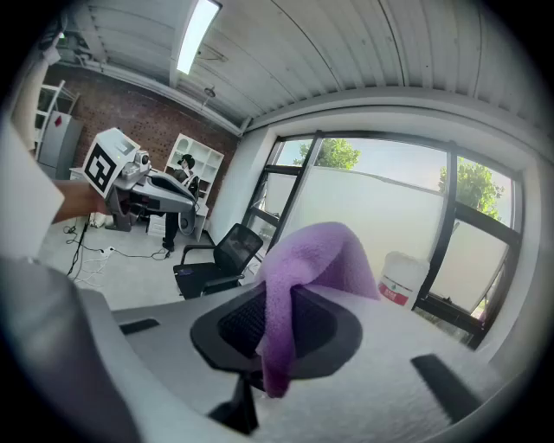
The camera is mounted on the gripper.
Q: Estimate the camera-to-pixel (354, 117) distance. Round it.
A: Pixel (354, 117) sits about 4 feet away.
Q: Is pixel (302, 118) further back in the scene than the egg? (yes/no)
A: I can't spot any egg.
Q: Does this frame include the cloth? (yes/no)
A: Yes
